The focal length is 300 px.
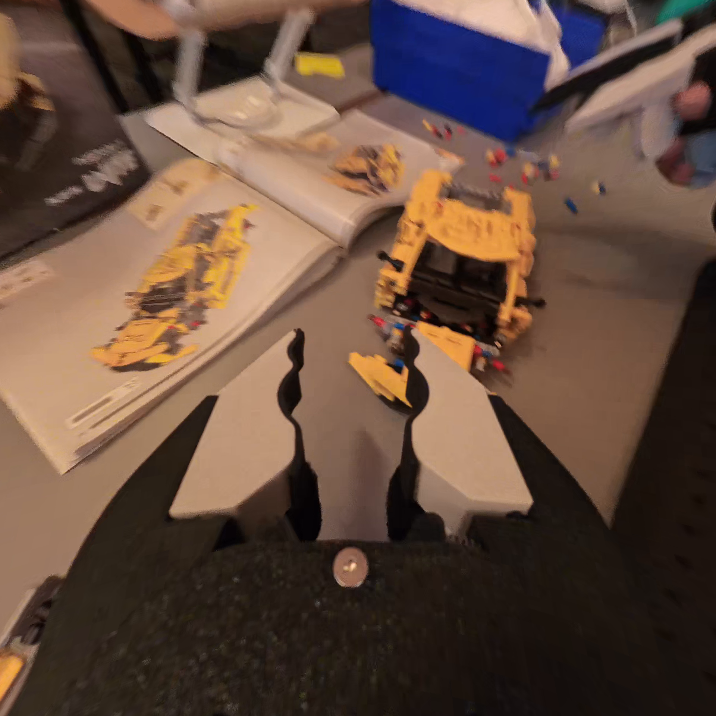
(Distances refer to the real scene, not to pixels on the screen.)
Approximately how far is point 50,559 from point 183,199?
0.290 meters

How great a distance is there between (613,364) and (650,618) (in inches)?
7.09

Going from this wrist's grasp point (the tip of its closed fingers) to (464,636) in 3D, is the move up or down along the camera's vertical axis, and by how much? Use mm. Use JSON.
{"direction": "down", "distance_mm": 54}

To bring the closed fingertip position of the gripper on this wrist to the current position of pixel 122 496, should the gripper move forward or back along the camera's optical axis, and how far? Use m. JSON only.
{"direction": "back", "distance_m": 0.089}

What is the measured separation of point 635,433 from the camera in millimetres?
229

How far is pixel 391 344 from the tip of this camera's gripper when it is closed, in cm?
7.8

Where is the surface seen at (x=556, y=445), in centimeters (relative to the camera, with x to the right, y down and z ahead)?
(14.5, 6.4, 21.9)

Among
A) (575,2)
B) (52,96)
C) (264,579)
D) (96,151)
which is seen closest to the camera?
(264,579)

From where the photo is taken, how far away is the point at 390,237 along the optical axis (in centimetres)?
32.2

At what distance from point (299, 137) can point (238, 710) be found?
1.649 feet

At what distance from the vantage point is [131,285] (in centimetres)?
25.7

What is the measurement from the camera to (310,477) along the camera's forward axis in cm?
19.2

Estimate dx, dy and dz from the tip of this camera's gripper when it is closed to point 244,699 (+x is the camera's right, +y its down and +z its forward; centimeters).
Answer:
(-1.4, 5.7, -11.5)

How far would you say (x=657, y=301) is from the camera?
0.304m

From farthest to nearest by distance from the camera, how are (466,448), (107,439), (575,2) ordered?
(575,2)
(107,439)
(466,448)

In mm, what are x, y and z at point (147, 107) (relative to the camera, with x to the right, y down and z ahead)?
(-1218, -1451, 1738)

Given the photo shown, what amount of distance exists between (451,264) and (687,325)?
0.756 ft

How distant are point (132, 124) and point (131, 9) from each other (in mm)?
202

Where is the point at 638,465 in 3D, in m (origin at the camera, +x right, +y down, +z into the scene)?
(0.195, 0.075, 0.208)

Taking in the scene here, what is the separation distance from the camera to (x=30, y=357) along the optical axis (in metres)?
0.218

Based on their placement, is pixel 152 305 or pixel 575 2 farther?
pixel 575 2

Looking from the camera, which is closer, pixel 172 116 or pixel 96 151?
pixel 96 151

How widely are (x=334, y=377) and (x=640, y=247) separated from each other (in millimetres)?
388

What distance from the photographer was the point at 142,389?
8.30 inches

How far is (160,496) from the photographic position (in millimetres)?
64

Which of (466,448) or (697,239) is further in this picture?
(697,239)

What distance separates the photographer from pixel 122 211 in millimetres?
292
